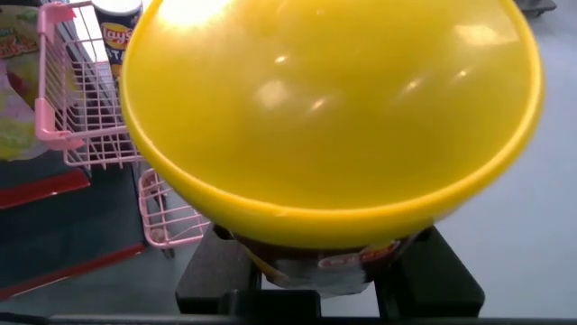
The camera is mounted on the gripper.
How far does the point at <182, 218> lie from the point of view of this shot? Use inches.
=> 39.9 inches
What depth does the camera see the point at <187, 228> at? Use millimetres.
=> 1036 millimetres
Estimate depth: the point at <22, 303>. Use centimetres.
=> 88.9 centimetres
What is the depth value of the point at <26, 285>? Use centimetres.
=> 85.6 centimetres
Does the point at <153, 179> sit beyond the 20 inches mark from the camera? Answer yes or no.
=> yes
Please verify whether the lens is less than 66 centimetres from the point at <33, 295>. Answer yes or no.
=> no
